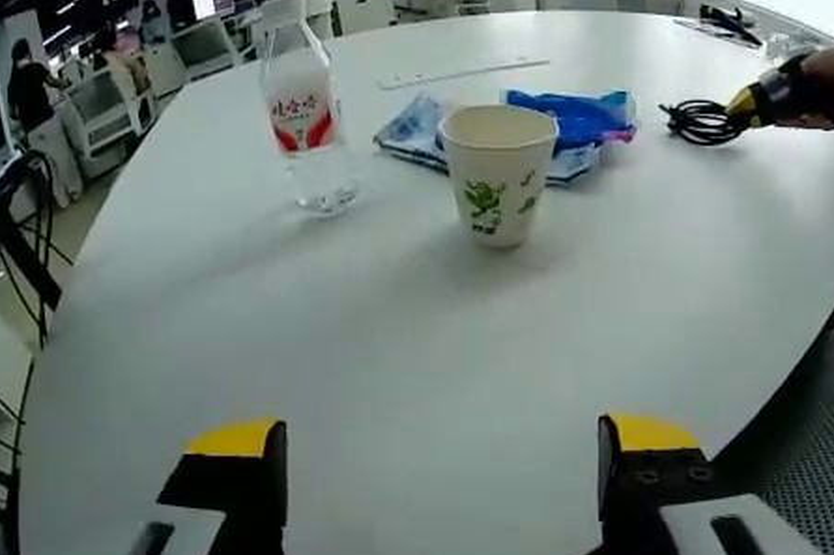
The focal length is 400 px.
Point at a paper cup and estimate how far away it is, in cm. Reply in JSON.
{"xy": [498, 148], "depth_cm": 21.2}
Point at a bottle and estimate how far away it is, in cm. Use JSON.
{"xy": [294, 79], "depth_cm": 23.7}
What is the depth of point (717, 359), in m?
0.183
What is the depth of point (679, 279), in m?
0.232
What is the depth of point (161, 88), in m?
3.928
